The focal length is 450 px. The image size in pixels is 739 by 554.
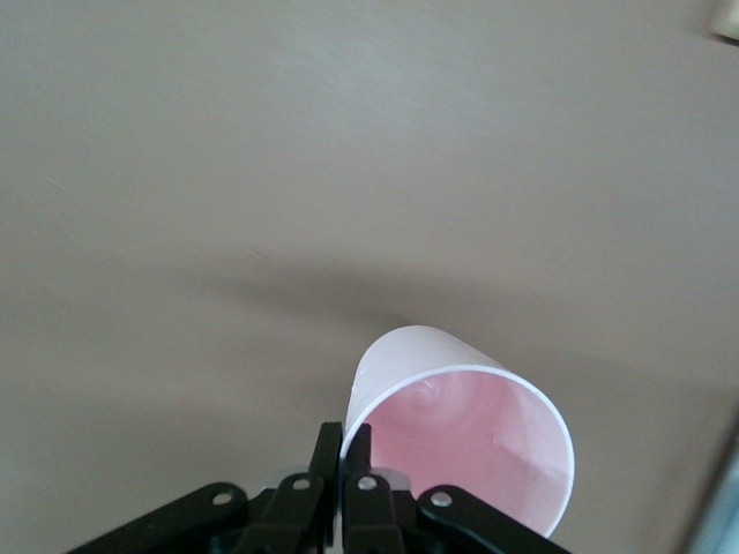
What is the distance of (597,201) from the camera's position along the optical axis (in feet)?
0.931

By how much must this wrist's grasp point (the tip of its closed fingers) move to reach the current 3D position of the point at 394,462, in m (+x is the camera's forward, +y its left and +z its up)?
(0.027, -0.019, -0.015)

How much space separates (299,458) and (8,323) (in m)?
0.225

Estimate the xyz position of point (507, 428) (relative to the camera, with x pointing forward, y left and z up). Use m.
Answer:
(0.178, -0.054, -0.059)

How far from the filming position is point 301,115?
0.905ft

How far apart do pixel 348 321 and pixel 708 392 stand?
25.8 cm

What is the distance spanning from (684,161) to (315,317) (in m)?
0.256

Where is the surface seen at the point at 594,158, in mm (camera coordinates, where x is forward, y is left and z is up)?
(278, -138, 77)

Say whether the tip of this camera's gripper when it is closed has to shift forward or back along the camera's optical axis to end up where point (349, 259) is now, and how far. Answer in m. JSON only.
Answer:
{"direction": "forward", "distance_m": 0.131}

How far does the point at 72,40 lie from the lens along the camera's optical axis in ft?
0.881

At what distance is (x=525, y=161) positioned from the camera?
0.279 meters

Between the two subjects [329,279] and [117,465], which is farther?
[117,465]

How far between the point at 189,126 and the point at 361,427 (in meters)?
0.222

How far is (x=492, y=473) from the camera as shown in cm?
17.2

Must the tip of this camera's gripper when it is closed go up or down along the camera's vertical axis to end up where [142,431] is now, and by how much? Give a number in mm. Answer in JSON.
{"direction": "down", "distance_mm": 47}

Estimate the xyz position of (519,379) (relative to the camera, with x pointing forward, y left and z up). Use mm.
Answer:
(143, -47, -31)

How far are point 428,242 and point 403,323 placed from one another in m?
0.057

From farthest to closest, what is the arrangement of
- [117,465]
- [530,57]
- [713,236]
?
[117,465] > [713,236] > [530,57]

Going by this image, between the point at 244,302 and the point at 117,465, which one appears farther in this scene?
the point at 117,465

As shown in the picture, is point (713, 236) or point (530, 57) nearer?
point (530, 57)

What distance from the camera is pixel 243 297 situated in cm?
30.2

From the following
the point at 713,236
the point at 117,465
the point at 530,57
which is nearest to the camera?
the point at 530,57

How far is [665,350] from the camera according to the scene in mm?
305

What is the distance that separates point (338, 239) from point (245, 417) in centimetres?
14.7

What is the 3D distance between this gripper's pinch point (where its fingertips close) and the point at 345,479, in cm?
3.8

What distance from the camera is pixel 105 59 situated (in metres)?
0.270

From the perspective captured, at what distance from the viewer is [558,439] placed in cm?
14.4
